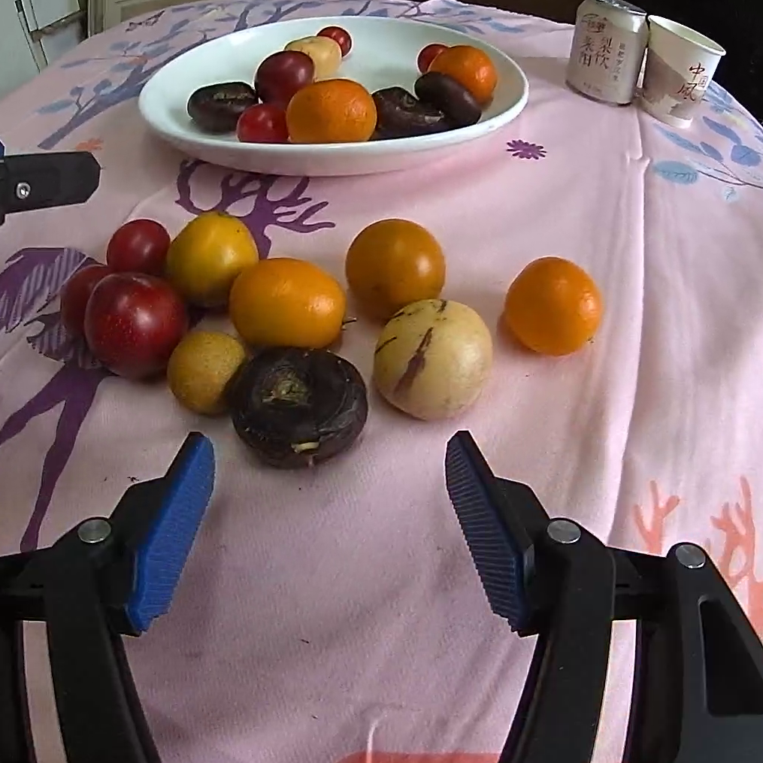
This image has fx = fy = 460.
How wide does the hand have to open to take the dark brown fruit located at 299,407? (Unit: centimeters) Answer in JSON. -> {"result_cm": 4.4}
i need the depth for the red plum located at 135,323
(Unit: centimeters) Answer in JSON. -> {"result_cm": 14.9}
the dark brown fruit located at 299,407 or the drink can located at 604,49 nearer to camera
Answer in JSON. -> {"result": "dark brown fruit"}
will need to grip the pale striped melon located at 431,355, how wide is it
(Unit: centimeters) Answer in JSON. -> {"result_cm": 3.6}
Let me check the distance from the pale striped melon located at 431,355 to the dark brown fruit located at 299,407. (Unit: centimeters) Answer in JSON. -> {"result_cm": 4.2}
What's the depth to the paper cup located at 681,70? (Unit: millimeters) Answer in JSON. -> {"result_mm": 245}
